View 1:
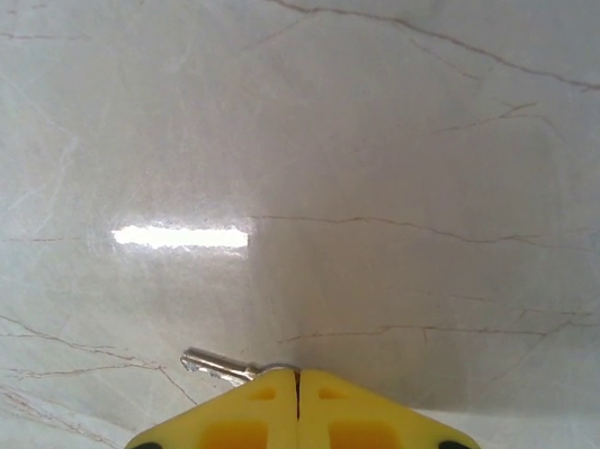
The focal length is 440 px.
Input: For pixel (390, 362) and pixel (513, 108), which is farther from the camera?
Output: pixel (390, 362)
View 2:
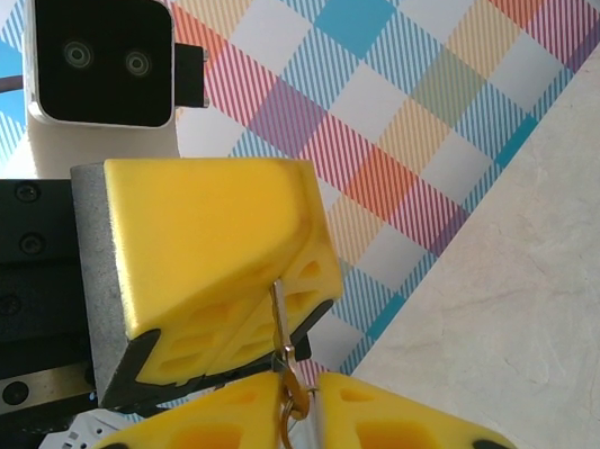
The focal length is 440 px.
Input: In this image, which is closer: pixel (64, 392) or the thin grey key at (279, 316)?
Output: thin grey key at (279, 316)
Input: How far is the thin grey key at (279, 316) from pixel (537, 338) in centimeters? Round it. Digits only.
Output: 41
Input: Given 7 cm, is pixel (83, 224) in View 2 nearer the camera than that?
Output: No.
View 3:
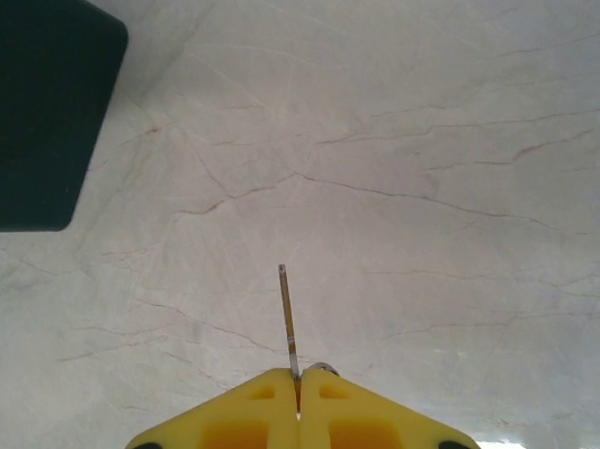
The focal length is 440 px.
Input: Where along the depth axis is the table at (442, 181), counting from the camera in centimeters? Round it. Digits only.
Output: 18
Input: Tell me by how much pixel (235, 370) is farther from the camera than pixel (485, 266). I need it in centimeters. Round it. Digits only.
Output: 4
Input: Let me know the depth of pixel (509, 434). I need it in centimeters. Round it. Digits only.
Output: 17
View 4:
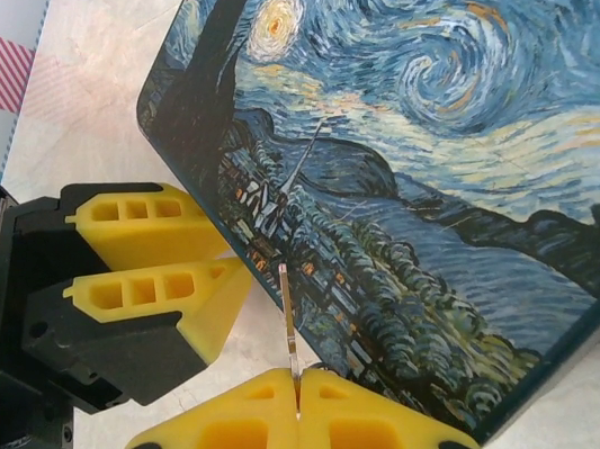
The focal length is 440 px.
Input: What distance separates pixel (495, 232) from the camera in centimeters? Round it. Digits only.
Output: 9
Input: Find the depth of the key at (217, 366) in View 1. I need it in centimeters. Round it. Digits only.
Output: 10
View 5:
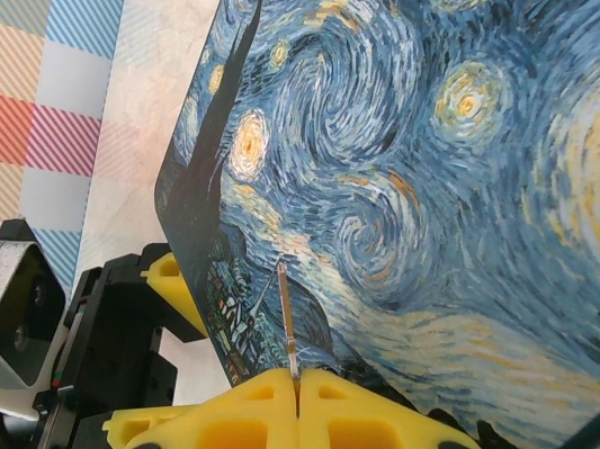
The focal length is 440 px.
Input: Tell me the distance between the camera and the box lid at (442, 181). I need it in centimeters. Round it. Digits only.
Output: 8
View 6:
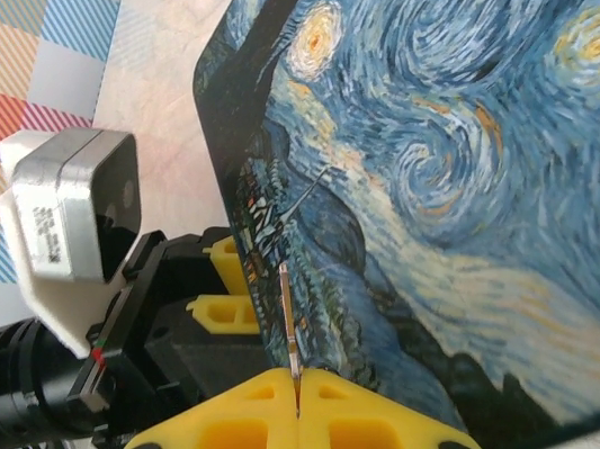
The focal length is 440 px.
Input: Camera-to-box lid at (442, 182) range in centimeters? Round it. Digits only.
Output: 9
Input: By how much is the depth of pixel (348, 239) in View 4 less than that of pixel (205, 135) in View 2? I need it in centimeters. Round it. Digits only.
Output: 54
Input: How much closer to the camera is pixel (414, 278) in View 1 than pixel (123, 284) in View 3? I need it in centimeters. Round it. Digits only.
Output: 16
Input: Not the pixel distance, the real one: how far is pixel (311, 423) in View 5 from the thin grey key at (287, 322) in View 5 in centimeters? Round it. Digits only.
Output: 4
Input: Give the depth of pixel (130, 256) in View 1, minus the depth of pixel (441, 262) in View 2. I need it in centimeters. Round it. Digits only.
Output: -55
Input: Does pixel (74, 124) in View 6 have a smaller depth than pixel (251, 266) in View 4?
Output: No.
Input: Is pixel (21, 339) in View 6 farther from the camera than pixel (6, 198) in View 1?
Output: Yes.
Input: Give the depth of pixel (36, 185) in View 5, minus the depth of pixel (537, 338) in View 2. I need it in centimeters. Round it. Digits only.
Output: 20
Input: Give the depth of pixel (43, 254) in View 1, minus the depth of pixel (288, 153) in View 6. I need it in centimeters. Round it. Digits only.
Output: -4
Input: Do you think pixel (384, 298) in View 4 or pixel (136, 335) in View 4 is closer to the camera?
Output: pixel (384, 298) in View 4
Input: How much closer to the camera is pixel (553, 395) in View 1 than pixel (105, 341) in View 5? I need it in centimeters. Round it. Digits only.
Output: 12
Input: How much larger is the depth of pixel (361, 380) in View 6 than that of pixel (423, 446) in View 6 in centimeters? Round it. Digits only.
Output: 4
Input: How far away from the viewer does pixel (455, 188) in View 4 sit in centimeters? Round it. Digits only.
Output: 9
